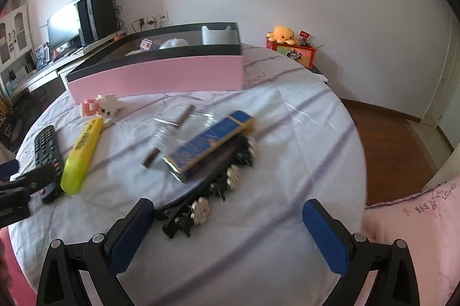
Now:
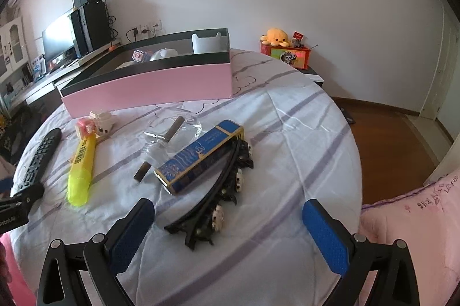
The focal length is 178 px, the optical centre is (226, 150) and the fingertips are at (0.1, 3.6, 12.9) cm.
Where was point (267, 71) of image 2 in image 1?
[276, 66]
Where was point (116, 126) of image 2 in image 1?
[122, 112]
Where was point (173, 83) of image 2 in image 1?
[183, 72]
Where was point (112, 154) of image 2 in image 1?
[118, 141]
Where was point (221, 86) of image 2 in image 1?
[231, 77]
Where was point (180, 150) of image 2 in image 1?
[190, 138]
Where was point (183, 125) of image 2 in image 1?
[193, 114]
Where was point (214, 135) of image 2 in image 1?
[225, 124]
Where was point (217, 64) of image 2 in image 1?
[228, 56]
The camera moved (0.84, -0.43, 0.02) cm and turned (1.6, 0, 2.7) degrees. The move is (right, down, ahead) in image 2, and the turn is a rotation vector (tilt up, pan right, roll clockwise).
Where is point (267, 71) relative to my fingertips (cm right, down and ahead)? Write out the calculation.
In image 1: (276, 66)
Lens distortion: too large to triangulate
Estimated depth: about 26.3 cm
Right of the camera: about 6.6 cm
Down from the camera: about -12.9 cm
From the fingertips = (right, down, depth) - fingertips = (6.6, -12.9, 26.3) - (0.1, 3.6, 12.9) = (6.5, -16.5, 13.4) cm
Between the fingers? no
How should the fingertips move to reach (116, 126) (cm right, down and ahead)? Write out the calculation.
In image 1: (122, 112)
Lens distortion: too large to triangulate
Estimated depth: about 18.6 cm
Right of the camera: about -13.5 cm
Down from the camera: about -2.9 cm
From the fingertips = (right, down, depth) - fingertips = (-13.5, -2.9, 18.6) - (0.1, 3.6, 12.9) = (-13.6, -6.5, 5.7) cm
Between the fingers? no
